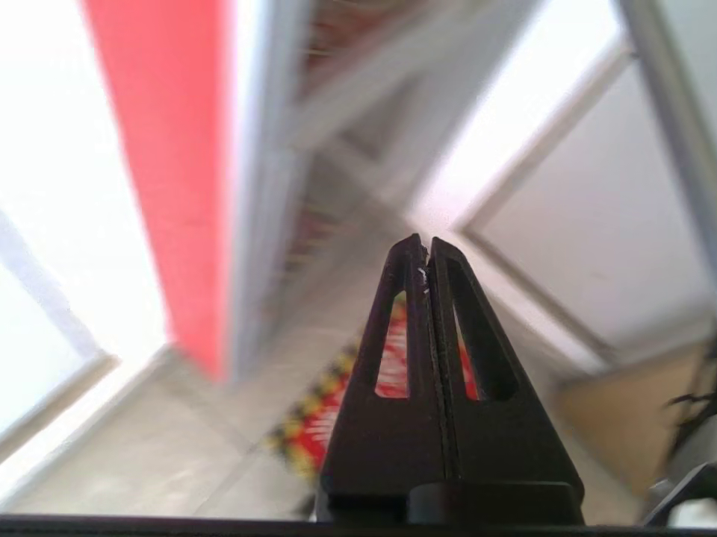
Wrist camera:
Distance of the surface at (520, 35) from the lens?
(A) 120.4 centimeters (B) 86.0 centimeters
(B)
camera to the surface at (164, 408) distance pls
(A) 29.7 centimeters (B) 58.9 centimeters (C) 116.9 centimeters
(C)
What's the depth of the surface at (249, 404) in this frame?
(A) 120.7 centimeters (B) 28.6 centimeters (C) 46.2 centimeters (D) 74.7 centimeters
(A)
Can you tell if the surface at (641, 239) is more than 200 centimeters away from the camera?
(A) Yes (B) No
(B)
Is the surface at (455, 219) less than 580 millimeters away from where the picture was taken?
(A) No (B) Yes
(A)
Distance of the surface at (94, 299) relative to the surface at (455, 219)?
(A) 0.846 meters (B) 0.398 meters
(A)
